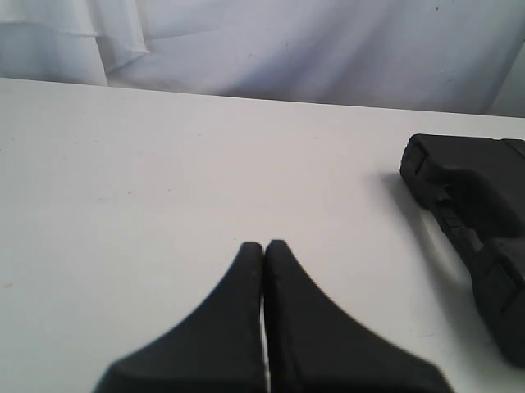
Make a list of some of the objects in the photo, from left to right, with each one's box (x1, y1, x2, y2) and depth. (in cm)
1. white curtain: [0, 0, 525, 115]; 81.9 cm
2. black plastic object: [400, 134, 525, 367]; 40.5 cm

